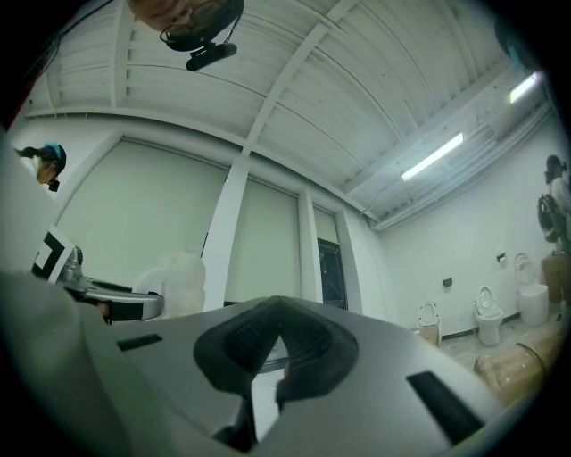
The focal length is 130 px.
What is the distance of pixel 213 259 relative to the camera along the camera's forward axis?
34.20 inches

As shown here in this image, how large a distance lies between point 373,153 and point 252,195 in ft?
5.919

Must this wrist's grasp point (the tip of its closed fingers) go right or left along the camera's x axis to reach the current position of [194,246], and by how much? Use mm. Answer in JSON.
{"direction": "left", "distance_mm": 727}

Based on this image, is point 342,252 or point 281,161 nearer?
point 281,161

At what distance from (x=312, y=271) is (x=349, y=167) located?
1641 millimetres

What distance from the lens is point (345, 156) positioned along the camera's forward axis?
1.689 meters

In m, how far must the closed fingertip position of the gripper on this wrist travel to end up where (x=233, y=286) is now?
1.060

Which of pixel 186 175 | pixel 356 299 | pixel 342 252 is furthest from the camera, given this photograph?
pixel 342 252

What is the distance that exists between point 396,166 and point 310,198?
158.3 centimetres

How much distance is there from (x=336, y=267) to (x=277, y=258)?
1.133 meters

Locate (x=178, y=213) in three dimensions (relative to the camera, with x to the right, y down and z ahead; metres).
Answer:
(-0.912, -0.133, 0.981)

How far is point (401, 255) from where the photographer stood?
7.596 feet

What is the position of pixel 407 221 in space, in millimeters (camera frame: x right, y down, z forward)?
(2719, -164, 2373)

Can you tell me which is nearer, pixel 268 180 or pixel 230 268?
pixel 230 268

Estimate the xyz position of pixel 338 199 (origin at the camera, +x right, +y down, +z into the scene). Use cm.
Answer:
(98.1, -54.1, 232.2)

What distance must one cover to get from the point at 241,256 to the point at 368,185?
2348 millimetres

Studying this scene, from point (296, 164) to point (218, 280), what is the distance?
1.552m

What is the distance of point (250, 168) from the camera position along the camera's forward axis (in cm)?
153.8

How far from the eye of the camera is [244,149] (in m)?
1.407

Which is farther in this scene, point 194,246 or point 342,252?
point 342,252

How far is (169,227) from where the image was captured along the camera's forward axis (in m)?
0.900

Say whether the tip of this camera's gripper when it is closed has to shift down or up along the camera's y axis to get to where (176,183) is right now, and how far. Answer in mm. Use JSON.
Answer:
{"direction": "up", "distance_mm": 496}

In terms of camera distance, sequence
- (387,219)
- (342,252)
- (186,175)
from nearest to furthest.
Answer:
(186,175)
(342,252)
(387,219)

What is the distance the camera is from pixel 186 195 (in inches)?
42.44

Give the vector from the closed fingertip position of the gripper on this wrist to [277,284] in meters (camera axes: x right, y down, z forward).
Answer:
(-0.065, 0.466, 1.104)

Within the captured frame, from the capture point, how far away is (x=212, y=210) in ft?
3.891

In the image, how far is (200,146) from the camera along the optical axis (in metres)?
1.203
